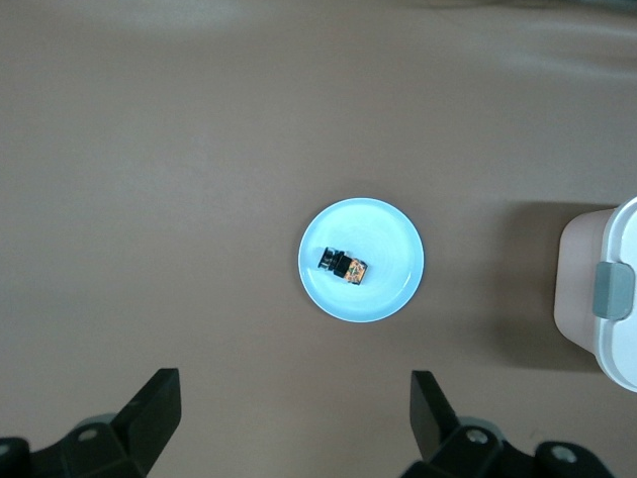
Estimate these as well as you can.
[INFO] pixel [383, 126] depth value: 23.3 inches
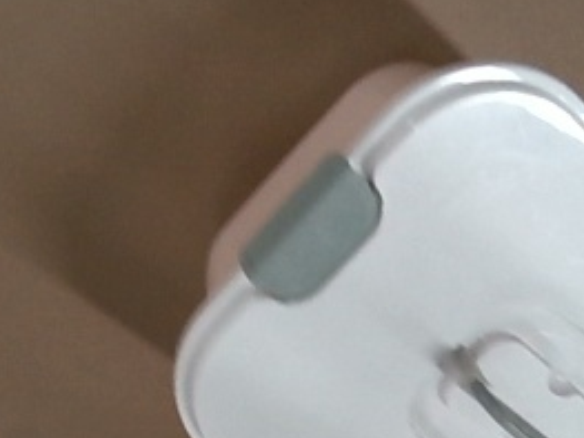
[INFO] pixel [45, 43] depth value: 18.7 inches
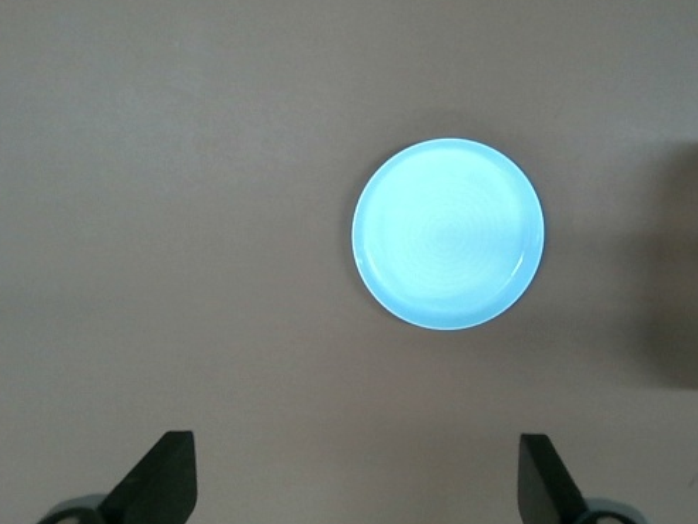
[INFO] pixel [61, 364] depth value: 22.9 inches
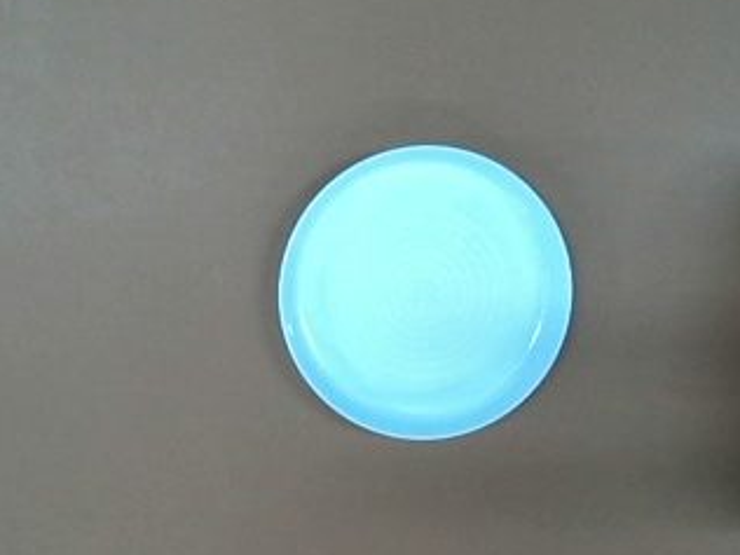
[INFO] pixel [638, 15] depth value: 23.4 inches
